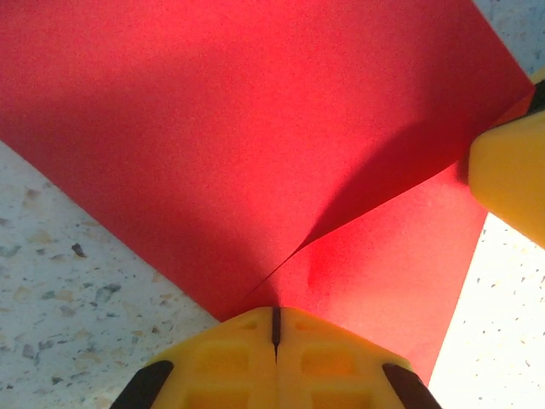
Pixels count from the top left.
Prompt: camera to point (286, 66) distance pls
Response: 3.1 inches

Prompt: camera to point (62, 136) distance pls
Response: 2.6 inches

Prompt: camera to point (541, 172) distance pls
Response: 2.4 inches

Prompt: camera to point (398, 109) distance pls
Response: 3.6 inches

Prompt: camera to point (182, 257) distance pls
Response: 3.1 inches

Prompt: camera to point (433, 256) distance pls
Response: 4.2 inches

